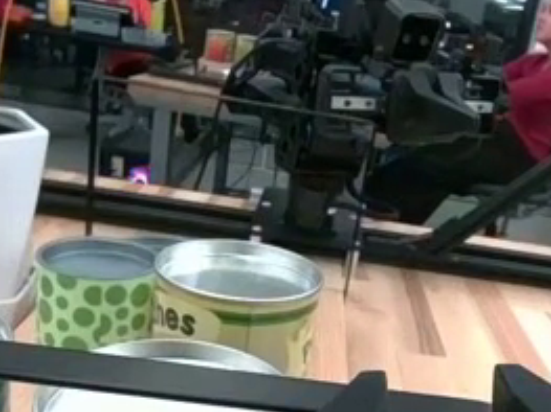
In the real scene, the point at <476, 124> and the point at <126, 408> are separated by 446 mm, point to point.
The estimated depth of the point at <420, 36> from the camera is 615 mm.
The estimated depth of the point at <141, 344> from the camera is 211 mm.
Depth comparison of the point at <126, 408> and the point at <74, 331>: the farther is the point at <74, 331>.
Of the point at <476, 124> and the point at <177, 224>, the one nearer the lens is the point at <476, 124>.
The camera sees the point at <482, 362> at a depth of 547 mm.
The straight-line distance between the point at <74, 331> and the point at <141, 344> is 173 mm.
